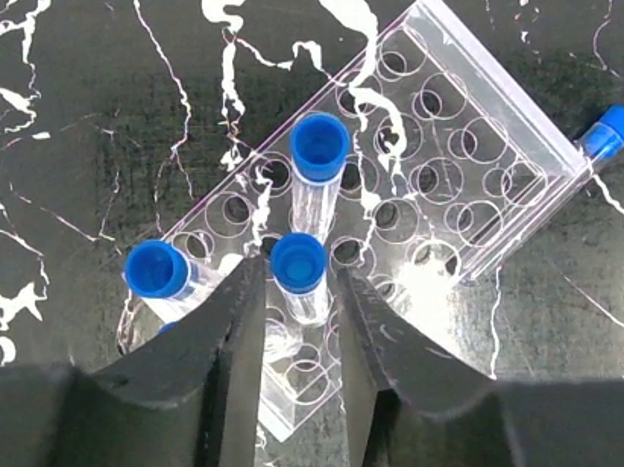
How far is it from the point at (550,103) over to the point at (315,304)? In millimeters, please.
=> 115 mm
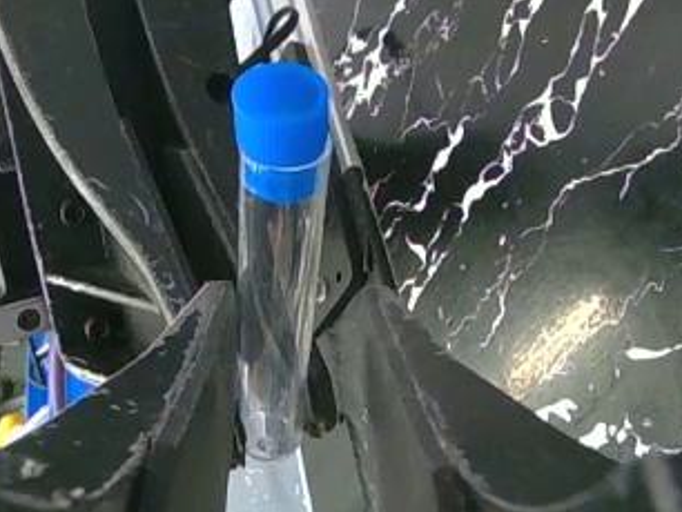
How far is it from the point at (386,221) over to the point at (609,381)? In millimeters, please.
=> 177 mm
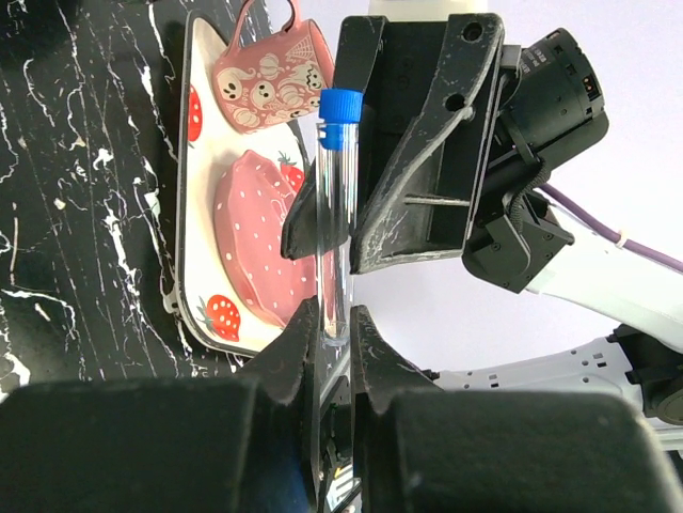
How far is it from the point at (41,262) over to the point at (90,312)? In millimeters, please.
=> 39 mm
